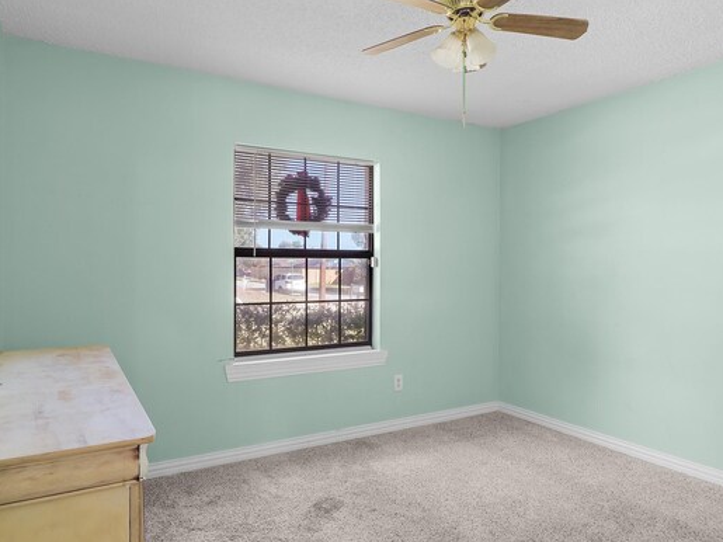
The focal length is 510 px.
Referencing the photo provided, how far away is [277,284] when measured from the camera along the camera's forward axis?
3502 mm

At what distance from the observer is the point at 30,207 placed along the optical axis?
8.77 feet

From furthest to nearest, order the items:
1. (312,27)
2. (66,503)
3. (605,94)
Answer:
1. (605,94)
2. (312,27)
3. (66,503)

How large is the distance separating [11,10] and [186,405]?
2.22m

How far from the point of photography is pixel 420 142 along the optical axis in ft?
13.2

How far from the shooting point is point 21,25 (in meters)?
2.53

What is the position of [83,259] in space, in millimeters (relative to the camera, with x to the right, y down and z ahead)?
(-1529, -65, 2806)

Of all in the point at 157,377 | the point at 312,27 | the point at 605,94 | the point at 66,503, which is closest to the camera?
the point at 66,503

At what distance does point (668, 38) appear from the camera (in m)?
2.68

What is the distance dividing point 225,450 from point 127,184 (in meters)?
1.71

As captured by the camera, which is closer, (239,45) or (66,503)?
(66,503)

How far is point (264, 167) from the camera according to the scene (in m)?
3.41

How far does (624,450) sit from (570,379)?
0.59m

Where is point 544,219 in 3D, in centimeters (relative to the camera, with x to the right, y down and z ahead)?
(144, -40, 407)

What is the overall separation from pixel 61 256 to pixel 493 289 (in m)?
3.24

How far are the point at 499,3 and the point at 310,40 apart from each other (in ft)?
3.85

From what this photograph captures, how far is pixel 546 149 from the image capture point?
4.05 metres

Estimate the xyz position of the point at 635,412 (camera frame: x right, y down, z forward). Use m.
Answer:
(1.83, 0.94, 3.44)

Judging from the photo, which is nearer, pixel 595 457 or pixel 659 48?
pixel 659 48

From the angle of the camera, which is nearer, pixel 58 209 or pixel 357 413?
pixel 58 209

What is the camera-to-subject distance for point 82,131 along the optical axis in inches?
110

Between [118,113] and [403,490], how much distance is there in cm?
265

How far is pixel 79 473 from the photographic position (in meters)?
1.23
